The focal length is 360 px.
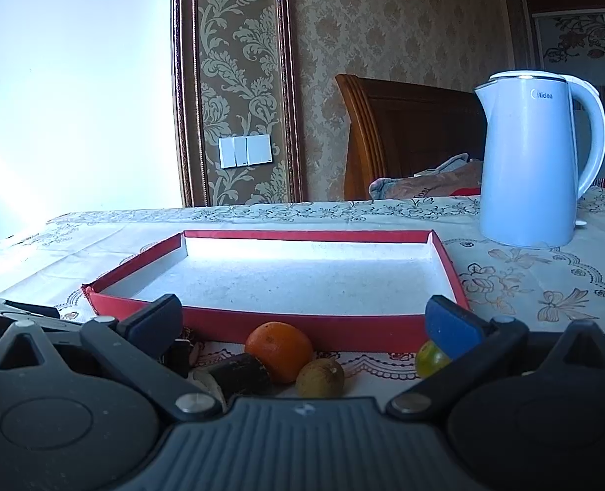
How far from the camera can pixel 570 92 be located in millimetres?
374

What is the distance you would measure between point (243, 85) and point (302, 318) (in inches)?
37.74

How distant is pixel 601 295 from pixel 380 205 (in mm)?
465

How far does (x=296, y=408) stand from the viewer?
58mm

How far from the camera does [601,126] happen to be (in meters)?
0.38

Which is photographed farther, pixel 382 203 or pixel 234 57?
pixel 234 57

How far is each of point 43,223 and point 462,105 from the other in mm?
1925

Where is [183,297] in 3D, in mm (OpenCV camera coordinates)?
(-120, 54, 359)

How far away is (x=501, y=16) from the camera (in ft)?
6.85

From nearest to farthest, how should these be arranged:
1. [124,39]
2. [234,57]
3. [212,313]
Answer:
1. [212,313]
2. [124,39]
3. [234,57]

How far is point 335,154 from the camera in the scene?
1358 millimetres

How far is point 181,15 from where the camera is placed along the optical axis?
852 millimetres

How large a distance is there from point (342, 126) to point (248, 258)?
1040mm

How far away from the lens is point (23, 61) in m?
0.69

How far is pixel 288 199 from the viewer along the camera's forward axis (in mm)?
1216

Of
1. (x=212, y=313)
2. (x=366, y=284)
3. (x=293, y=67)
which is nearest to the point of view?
(x=212, y=313)

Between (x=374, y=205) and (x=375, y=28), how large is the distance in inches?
43.44

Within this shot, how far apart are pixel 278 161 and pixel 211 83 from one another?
0.33 meters

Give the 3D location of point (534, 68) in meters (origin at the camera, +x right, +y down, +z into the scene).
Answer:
(2.088, -1.524, 2.542)

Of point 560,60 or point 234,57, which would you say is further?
point 560,60

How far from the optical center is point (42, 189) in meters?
0.82

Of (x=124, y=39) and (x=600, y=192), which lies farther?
(x=124, y=39)

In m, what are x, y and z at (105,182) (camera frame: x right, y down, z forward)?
(-0.552, -0.164, 0.919)
